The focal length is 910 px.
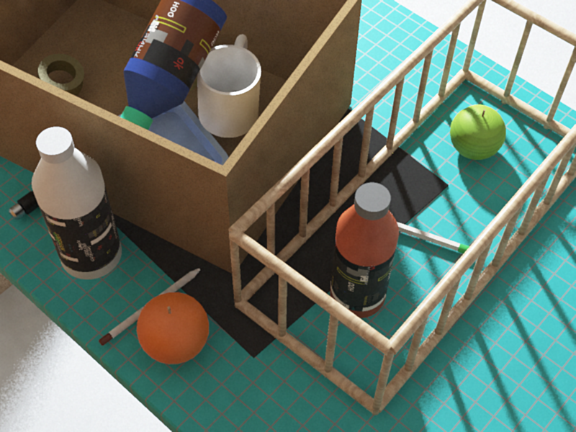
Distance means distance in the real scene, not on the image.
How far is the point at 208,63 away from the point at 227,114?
59mm

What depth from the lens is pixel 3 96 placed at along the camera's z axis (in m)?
0.89

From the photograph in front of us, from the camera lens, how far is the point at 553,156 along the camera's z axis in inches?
32.86

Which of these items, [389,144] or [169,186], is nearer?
[169,186]

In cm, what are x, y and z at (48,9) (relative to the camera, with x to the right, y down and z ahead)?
(-28.6, -24.6, 108.8)

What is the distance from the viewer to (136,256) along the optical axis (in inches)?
36.86

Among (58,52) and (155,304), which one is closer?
(155,304)

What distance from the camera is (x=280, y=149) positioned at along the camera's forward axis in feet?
2.90

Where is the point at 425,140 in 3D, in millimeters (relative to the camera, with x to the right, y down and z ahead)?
(155, -85, 1023)

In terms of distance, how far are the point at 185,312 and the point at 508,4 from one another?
0.46m

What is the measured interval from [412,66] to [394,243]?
0.20 m

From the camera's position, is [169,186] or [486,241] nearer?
[486,241]

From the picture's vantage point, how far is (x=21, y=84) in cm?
84.7

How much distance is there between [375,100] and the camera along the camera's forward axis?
0.87 meters

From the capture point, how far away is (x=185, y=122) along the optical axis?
1019mm

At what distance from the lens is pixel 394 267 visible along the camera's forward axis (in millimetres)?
933

